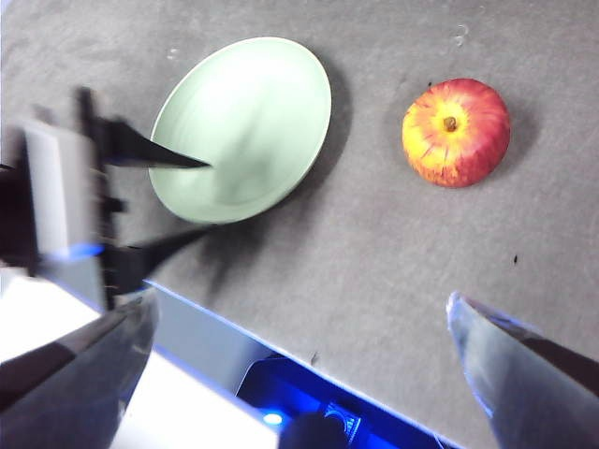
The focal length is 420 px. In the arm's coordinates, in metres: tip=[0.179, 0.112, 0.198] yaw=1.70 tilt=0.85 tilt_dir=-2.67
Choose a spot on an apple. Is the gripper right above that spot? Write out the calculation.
Apple: pixel (457, 132)
Spot straight below the gripper: (400, 365)
Error right in the image: about 0.057 m
Error up in the image: about 0.138 m
Image right, in the arm's axes = (cos(yaw), sin(yaw)) = (cos(1.70), sin(1.70)) = (-0.129, 0.992)
Image up, in the arm's axes = (-sin(yaw), cos(yaw)) = (-0.992, -0.129)
Move = error right * image right + error up * image up = 0.057 * (-0.129, 0.992) + 0.138 * (-0.992, -0.129) = (-0.144, 0.039) m
Target = tip + move = (0.179, 0.112) + (-0.144, 0.039) = (0.035, 0.151) m
Length of the move = sqrt((-0.144)^2 + 0.039^2) = 0.149 m
Lined up (within 0.02 m)? 0.149 >= 0.02, so no
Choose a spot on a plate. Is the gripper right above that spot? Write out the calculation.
Plate: pixel (253, 121)
Spot straight below the gripper: (400, 365)
Error right in the image: about -0.129 m
Error up in the image: about 0.241 m
Image right, in the arm's axes = (cos(yaw), sin(yaw)) = (cos(1.70), sin(1.70)) = (-0.129, 0.992)
Image up, in the arm's axes = (-sin(yaw), cos(yaw)) = (-0.992, -0.129)
Move = error right * image right + error up * image up = -0.129 * (-0.129, 0.992) + 0.241 * (-0.992, -0.129) = (-0.222, -0.159) m
Target = tip + move = (0.179, 0.112) + (-0.222, -0.159) = (-0.043, -0.047) m
Length of the move = sqrt((-0.222)^2 + (-0.159)^2) = 0.273 m
Lined up (within 0.02 m)? 0.273 >= 0.02, so no
